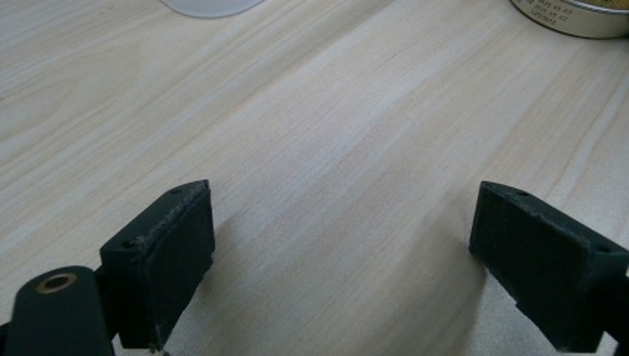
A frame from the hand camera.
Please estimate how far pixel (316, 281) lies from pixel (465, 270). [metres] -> 0.048
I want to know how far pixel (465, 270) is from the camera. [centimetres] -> 10.4
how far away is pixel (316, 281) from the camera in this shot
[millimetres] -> 103
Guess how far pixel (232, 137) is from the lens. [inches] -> 5.1
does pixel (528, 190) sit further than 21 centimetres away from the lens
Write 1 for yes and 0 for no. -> 0
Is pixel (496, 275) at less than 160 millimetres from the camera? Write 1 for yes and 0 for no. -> 1
